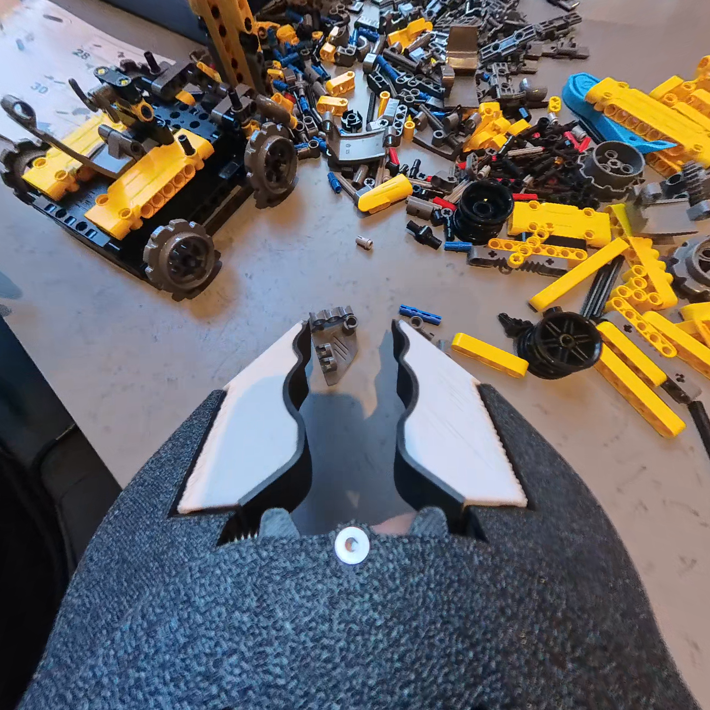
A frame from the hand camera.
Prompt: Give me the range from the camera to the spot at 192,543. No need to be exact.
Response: ~2 inches

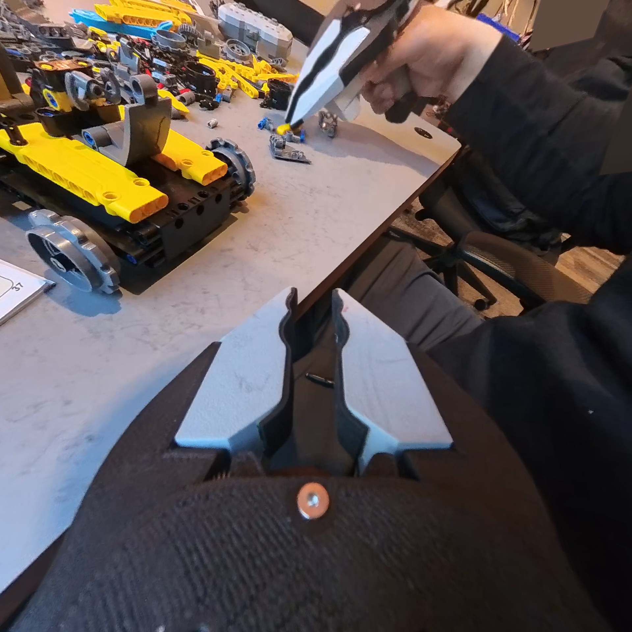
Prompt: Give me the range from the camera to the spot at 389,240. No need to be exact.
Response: ~15 inches

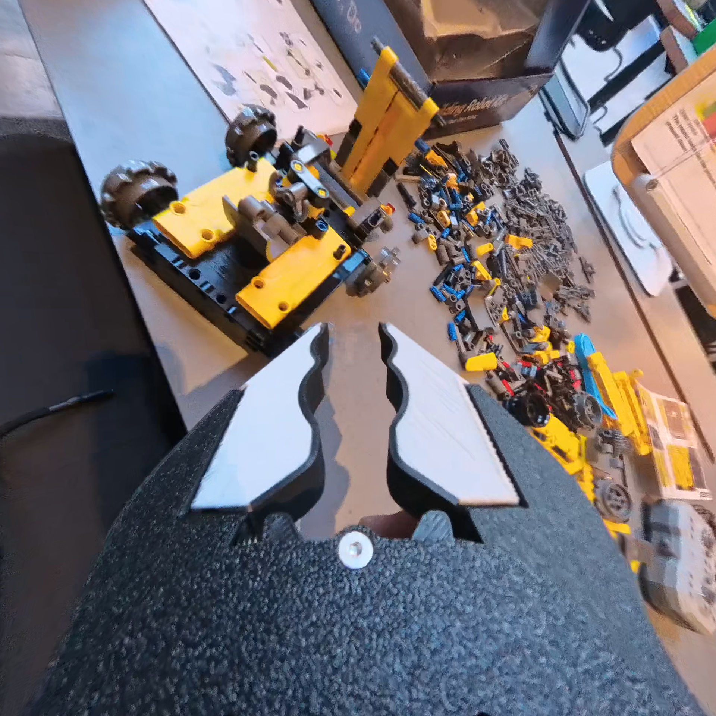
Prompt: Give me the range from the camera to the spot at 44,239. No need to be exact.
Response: ~9 inches

